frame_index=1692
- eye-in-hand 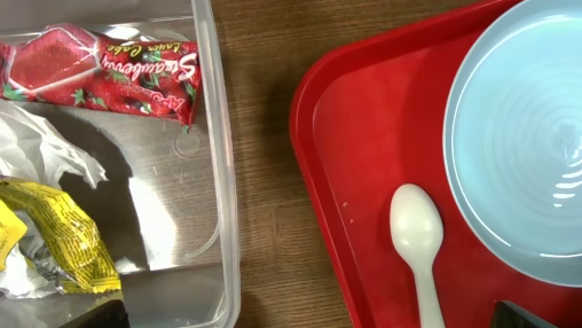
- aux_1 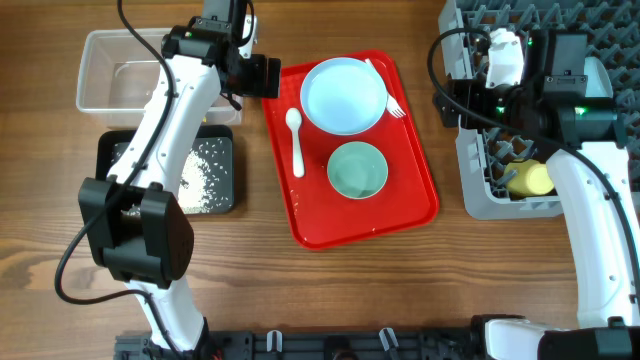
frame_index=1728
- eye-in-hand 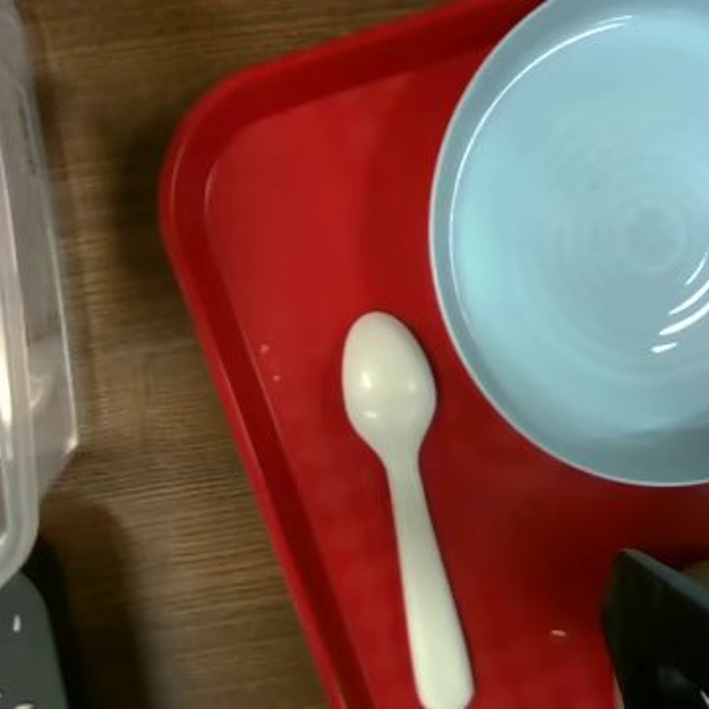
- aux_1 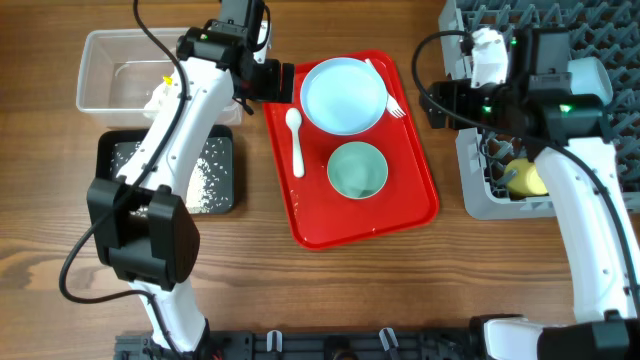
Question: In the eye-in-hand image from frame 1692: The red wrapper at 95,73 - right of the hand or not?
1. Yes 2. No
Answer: 2.

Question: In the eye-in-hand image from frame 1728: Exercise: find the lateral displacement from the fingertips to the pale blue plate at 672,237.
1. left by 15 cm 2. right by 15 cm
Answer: 2.

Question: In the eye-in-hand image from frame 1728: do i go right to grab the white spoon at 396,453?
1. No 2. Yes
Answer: 2.

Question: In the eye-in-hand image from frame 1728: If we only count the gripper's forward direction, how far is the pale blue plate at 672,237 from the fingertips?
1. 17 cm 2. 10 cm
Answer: 1.

